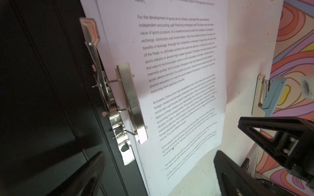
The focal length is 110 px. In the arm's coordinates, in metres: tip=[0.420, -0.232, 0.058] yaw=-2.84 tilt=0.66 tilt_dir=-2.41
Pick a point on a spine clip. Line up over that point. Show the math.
Spine clip: pixel (131, 101)
Going straight down, the gripper lands at: (141, 142)
Error right in the image: about -0.008 m
Error up in the image: about 0.043 m
Image right, in the arm's axes = (cos(yaw), sin(yaw)) = (cos(-2.84), sin(-2.84)) = (-0.955, -0.297)
Image up, in the arm's axes = (-sin(yaw), cos(yaw)) = (0.297, -0.955)
Move = error right * image right + error up * image up = -0.008 * (-0.955, -0.297) + 0.043 * (0.297, -0.955) = (0.020, -0.039) m
Target = tip + move = (0.420, -0.232) + (0.020, -0.039) = (0.440, -0.271) m
Distance to move = sqrt(0.020^2 + (-0.039)^2) = 0.044 m
Lined up already (within 0.02 m)? 0.044 >= 0.02, so no
